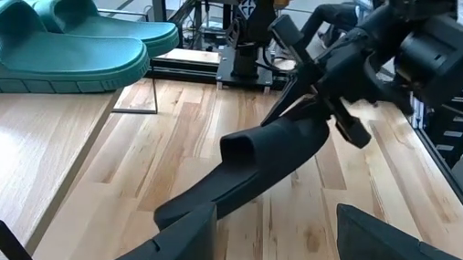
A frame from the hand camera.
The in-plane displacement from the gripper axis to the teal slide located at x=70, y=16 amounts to 25.2 centimetres to the left and 10.9 centimetres up.
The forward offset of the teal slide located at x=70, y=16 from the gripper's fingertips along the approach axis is 33.0 centimetres.
